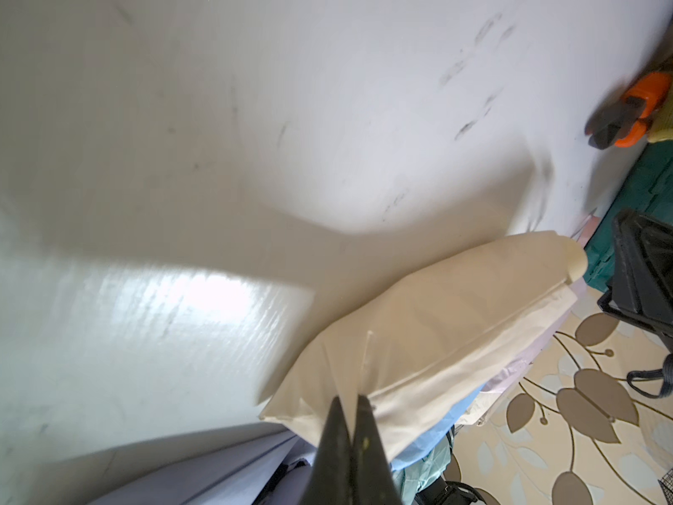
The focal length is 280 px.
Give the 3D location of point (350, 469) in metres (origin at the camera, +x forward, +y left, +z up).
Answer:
(0.068, -0.003, -0.049)

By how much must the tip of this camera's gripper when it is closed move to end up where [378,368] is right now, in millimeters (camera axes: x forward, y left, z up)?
(10, -11, 10)

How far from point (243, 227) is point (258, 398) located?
0.087m

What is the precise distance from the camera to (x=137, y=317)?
0.258ft

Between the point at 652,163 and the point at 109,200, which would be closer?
the point at 109,200

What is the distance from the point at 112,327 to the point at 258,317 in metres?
0.041

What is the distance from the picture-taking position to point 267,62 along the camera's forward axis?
0.202 ft

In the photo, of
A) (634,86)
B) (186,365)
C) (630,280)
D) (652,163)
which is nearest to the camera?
(186,365)

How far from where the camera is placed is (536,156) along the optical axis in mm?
155

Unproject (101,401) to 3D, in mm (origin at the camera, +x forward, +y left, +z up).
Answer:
(86, 69, -41)

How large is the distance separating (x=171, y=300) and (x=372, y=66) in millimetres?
81

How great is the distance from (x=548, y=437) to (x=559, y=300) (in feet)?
2.751

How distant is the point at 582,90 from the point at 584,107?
0.019 metres

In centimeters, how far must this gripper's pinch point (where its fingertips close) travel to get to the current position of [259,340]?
4.2

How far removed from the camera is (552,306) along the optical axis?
0.143m

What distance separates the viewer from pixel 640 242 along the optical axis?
23.0cm

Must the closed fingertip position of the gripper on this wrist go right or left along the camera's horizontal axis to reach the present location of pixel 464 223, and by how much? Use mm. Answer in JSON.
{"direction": "right", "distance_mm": 64}

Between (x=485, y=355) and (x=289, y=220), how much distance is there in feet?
0.340

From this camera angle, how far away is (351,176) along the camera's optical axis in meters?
0.090

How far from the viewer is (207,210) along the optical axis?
2.86 inches

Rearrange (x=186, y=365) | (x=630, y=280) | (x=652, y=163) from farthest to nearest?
(x=652, y=163)
(x=630, y=280)
(x=186, y=365)

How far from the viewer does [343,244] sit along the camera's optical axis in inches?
4.16

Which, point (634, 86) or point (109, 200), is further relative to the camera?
point (634, 86)

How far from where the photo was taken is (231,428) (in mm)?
133

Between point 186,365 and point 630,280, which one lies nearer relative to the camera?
point 186,365

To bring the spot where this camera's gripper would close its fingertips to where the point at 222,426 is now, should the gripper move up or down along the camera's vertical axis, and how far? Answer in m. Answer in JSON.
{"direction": "down", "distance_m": 0.022}

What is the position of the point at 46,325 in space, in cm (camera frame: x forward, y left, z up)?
(6.8, 6.6, -1.6)
